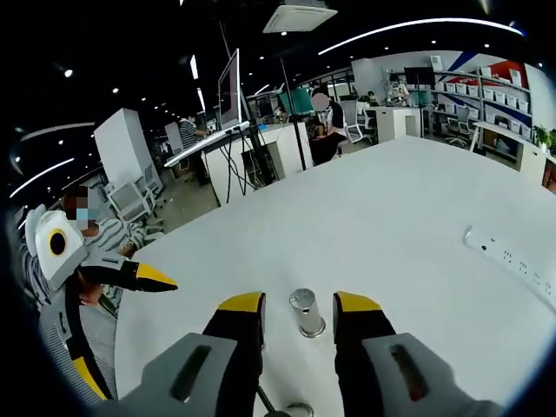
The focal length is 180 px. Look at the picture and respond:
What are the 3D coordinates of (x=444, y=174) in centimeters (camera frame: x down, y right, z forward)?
(-10.1, 40.4, 34.6)

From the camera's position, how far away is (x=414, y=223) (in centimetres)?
24.4

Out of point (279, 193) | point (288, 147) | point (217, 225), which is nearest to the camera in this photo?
point (217, 225)

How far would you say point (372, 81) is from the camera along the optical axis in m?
3.722

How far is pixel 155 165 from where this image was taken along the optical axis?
3.543m

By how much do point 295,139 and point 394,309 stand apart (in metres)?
1.917

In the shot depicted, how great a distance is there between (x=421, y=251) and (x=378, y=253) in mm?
64

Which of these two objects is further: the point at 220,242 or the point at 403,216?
the point at 220,242

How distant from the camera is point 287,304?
0.623 feet

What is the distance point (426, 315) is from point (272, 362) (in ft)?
0.531

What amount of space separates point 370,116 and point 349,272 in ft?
12.111

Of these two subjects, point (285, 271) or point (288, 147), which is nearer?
point (285, 271)

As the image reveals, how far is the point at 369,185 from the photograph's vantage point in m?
0.376

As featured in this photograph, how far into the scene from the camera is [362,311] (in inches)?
3.15

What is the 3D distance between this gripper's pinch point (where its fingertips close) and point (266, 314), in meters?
0.083

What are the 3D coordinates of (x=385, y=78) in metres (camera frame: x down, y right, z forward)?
(-3.537, 2.528, 3.392)

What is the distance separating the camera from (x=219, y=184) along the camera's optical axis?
1.911m

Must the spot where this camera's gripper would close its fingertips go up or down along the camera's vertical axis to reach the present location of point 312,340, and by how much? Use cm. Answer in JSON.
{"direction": "down", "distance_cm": 6.2}

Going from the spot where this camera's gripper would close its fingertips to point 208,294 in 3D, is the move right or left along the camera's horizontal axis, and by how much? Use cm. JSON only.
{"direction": "left", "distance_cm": 11.6}

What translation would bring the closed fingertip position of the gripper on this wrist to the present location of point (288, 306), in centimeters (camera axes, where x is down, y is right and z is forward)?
(4.3, -0.5, 6.3)

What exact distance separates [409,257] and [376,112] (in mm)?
3488

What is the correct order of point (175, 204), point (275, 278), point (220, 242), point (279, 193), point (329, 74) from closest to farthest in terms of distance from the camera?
point (275, 278), point (220, 242), point (279, 193), point (175, 204), point (329, 74)

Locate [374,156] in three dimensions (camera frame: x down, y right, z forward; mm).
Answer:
(-177, 270, 520)

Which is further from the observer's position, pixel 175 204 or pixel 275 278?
pixel 175 204

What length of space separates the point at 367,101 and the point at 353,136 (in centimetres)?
218.1

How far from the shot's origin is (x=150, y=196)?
212.5 cm

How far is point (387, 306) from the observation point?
15.5 centimetres
